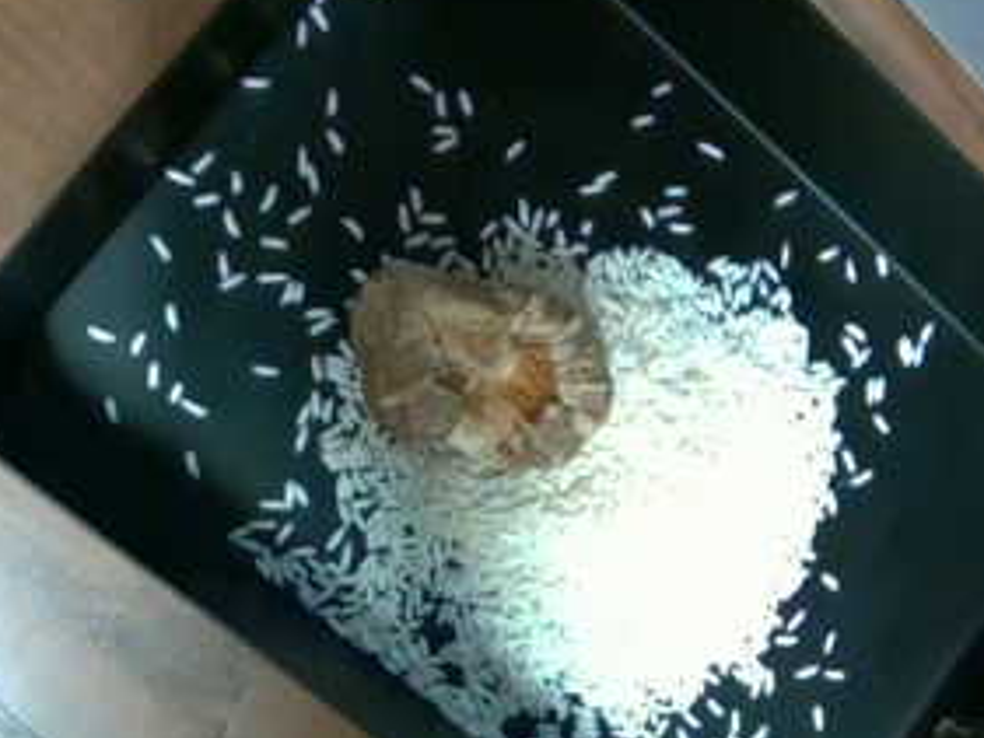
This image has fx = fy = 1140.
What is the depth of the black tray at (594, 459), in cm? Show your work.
True size ≈ 19.7 cm
Edges: (373, 730), (892, 96)
Apparent size = √((892 − 373)² + (730 − 96)²) = 819 px
Distance = focal length × true size ÷ apparent size = 1140 × 19.7 ÷ 819 = 27.4 cm
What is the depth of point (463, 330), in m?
0.26
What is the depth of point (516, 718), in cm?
28.7
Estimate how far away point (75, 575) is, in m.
0.27
